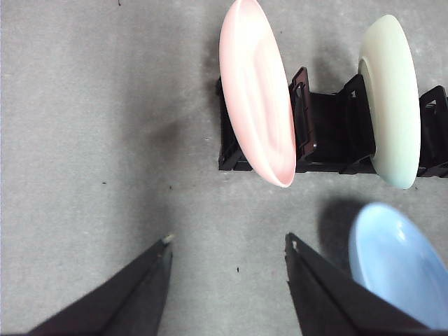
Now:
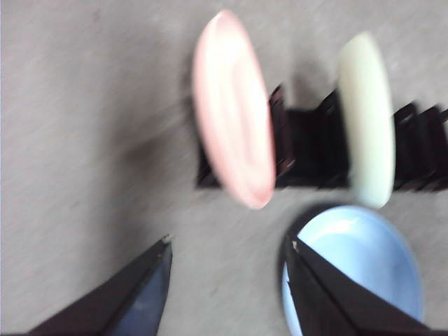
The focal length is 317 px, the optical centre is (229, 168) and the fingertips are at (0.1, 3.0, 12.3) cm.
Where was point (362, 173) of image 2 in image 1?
[387, 155]
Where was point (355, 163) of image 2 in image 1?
[381, 145]
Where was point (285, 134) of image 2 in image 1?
[308, 117]
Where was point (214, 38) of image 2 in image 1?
[238, 22]
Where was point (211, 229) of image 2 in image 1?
[235, 210]
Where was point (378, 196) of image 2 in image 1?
[403, 179]
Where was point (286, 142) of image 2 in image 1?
[309, 125]
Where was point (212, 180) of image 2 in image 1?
[235, 161]
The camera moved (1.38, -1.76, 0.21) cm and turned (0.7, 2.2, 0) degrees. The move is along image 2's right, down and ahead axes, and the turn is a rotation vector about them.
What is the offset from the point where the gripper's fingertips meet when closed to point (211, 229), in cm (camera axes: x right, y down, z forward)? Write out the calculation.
In image 1: (235, 210)
Lens distortion: small
With the camera's turn undone = (235, 210) rotated by (-0.7, -2.2, 0) degrees = (223, 214)
Disparity in y = 214 - 229 = -15 px
Pixels from centre = 214 - 168 = 46 px
Depth = (focal length * move down - pixels from centre * move ahead) / disparity = (317 * (-1.76) - 46 * 0.21) / (-15) = (-557.92 - 9.66) / (-15) = -567.58 / (-15) = 37.8 cm
Right of the camera = (x - centre x) * depth / focal length = (211 - 229) * 37.8 / 317 = -2.1 cm
Down from the camera = (y - centre y) * depth / focal length = (229 - 168) * 37.8 / 317 = 7.3 cm
Offset = (right, down, depth) - fingertips = (-2.1, 7.3, 37.8) - (0.1, 3.0, 12.3) = (-2.2, 4.3, 25.5) cm
Between the fingers? no
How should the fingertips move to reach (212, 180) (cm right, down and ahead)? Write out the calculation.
In image 1: (235, 161)
Lens distortion: small
With the camera's turn undone = (235, 161) rotated by (-0.7, -2.2, 0) degrees = (223, 165)
Disparity in y = 165 - 180 = -15 px
Pixels from centre = 165 - 168 = -3 px
Depth = (focal length * move down - pixels from centre * move ahead) / disparity = (317 * (-1.76) - (-3) * 0.21) / (-15) = (-557.92 - (-0.63)) / (-15) = -557.29 / (-15) = 37.2 cm
Right of the camera = (x - centre x) * depth / focal length = (212 - 229) * 37.2 / 317 = -2.0 cm
Down from the camera = (y - centre y) * depth / focal length = (180 - 168) * 37.2 / 317 = 1.4 cm
Offset = (right, down, depth) - fingertips = (-2.0, 1.4, 37.2) - (0.1, 3.0, 12.3) = (-2.1, -1.6, 24.9) cm
Between the fingers? no
